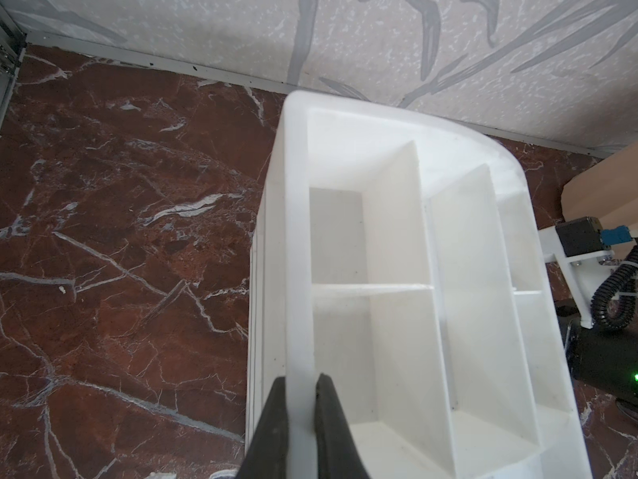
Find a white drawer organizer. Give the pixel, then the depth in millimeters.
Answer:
[399, 232], 135 millimeters

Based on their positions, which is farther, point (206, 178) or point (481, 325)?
point (206, 178)

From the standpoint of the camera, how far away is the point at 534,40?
1.299ft

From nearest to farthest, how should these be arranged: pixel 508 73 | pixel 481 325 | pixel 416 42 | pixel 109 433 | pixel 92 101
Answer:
pixel 481 325, pixel 109 433, pixel 92 101, pixel 416 42, pixel 508 73

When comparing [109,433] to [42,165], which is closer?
[109,433]

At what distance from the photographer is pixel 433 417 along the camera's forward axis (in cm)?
11.0

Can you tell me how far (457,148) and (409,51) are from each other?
34.9 centimetres

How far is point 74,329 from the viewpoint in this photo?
0.272 meters

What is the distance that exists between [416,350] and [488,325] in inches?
2.03

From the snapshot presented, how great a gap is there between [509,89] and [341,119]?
1.686ft

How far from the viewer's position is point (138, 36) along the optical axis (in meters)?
0.361

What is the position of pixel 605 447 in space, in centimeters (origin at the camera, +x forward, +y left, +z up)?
(44.1, -43.9, -29.9)

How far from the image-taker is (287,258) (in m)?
0.088

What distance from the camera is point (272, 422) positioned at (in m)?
0.072

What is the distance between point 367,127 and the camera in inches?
4.69

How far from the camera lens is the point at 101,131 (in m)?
0.325

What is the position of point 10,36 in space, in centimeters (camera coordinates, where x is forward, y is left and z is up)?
(32.6, 40.5, 24.9)

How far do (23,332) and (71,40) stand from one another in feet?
1.168
